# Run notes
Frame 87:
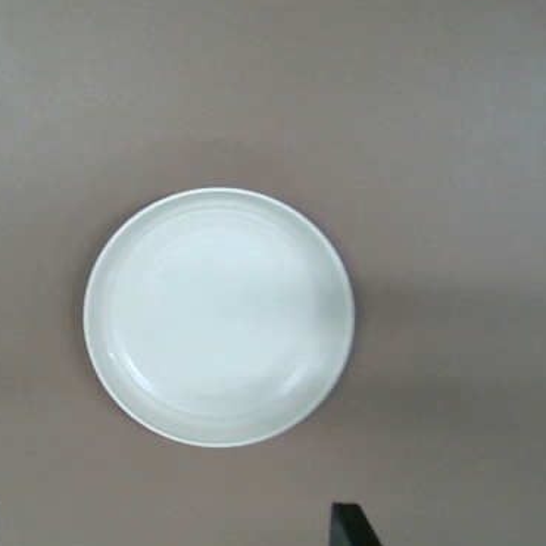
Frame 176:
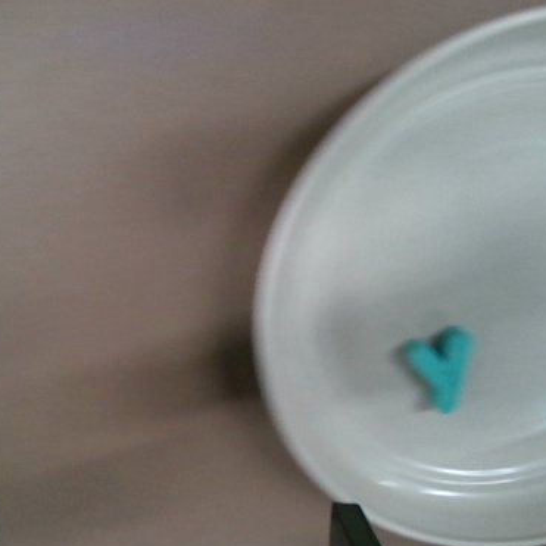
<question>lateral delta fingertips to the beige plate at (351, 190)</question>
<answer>Right by 6.3 centimeters</answer>
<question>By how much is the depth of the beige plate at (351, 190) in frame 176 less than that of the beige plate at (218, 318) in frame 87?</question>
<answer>24.0 centimeters</answer>
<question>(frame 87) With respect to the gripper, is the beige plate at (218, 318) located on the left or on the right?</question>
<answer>Right</answer>
